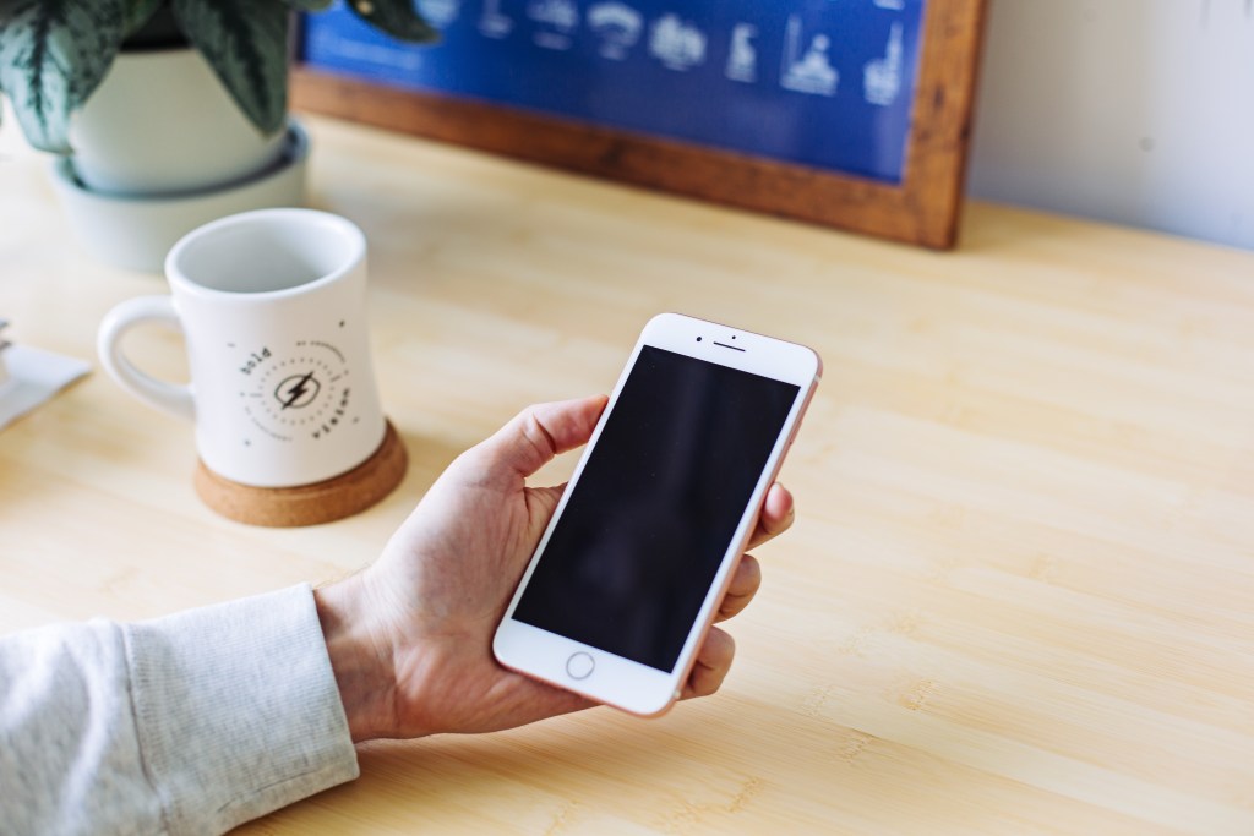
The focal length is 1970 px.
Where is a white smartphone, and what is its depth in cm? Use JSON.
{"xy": [658, 513], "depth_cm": 73.9}
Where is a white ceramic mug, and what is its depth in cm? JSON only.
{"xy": [266, 348], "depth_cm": 79.2}
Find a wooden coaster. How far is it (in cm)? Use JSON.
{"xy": [307, 497], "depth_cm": 82.7}
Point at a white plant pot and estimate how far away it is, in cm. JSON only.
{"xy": [175, 212], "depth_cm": 98.2}
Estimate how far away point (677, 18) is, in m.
1.050
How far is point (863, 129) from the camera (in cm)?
101.7
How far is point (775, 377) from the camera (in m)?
0.751
